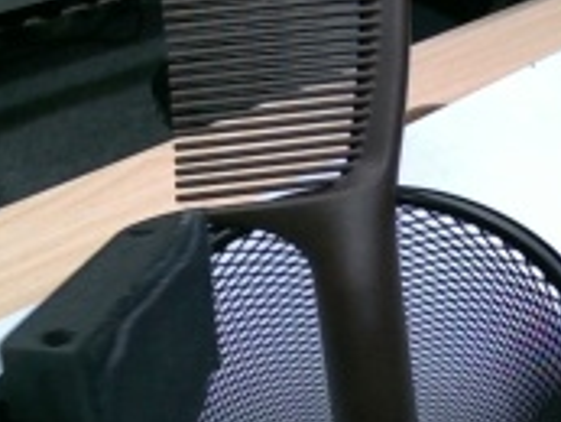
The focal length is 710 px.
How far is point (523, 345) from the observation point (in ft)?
0.487

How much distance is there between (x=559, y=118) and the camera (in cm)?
34.0

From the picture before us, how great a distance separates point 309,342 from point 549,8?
15.22 inches

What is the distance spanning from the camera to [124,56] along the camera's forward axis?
182.4cm

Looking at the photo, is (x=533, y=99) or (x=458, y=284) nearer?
(x=458, y=284)

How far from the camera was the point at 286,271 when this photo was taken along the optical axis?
0.545ft

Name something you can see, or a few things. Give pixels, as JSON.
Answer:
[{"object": "comb", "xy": [355, 212]}, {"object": "mesh cup", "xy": [539, 400]}]

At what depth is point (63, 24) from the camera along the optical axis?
198.8cm

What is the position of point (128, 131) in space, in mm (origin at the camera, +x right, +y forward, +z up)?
(-305, 1560, 163)

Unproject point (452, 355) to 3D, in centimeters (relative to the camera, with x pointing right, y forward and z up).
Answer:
(4.5, 17.7, -3.7)

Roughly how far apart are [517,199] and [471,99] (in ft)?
0.274

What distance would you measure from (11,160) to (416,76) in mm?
1255

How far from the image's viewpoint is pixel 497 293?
152mm

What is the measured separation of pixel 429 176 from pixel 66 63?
163.9 centimetres

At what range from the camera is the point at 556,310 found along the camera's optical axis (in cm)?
13.1

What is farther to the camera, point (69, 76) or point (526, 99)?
point (69, 76)

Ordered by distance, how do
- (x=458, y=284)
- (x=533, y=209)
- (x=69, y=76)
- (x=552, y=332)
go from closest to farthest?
(x=552, y=332)
(x=458, y=284)
(x=533, y=209)
(x=69, y=76)

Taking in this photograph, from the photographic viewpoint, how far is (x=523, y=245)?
0.457 ft
